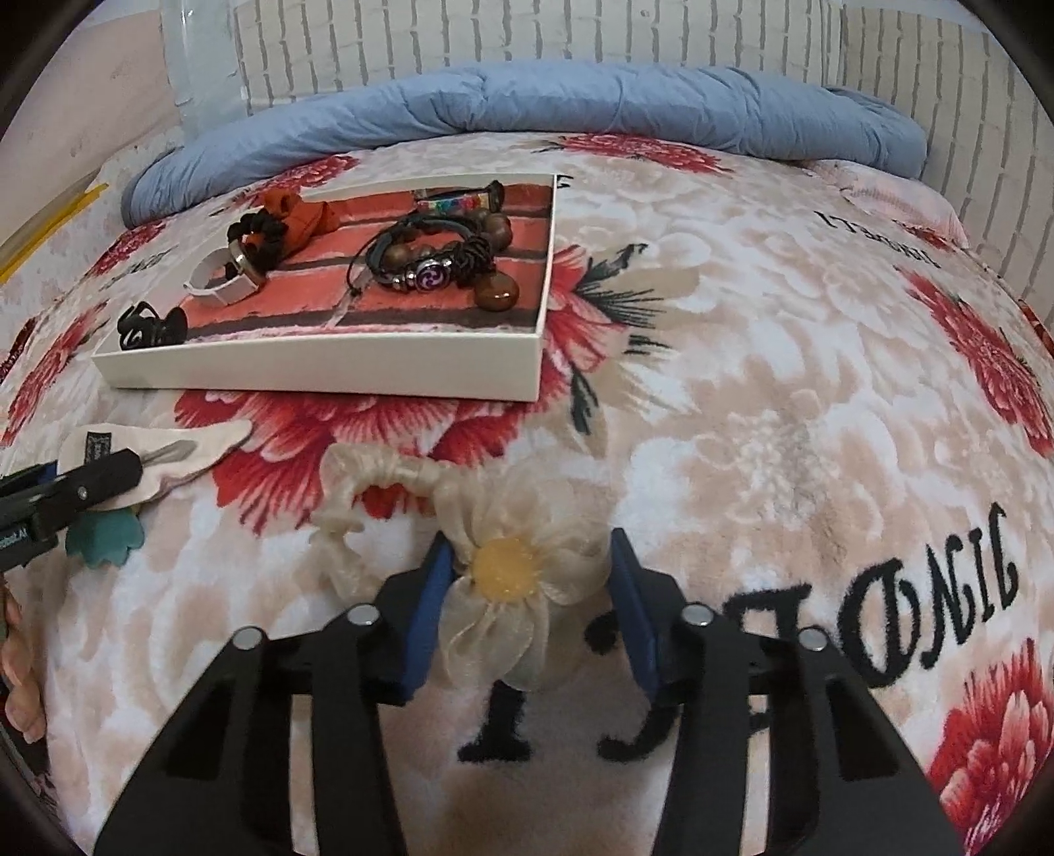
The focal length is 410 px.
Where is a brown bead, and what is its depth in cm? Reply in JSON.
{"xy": [495, 290], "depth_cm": 20.4}
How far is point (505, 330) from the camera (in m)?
0.195
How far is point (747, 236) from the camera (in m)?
0.272
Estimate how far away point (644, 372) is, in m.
0.180
